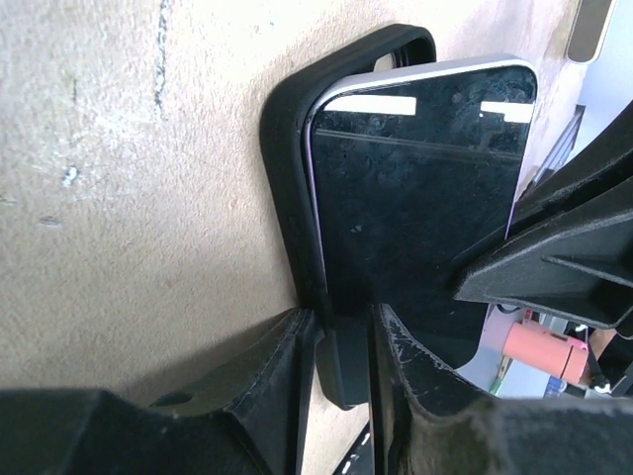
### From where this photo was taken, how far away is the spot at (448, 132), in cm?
12.1 centimeters from the camera.

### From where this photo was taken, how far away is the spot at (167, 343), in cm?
Close to 10.7 centimeters.

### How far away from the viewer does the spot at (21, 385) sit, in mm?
It's about 82 millimeters away.

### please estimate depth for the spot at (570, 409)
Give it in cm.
About 3.1 centimeters.

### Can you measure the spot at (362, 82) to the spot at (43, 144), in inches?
Roughly 2.7 inches in a straight line.

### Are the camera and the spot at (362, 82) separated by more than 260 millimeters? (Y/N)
N

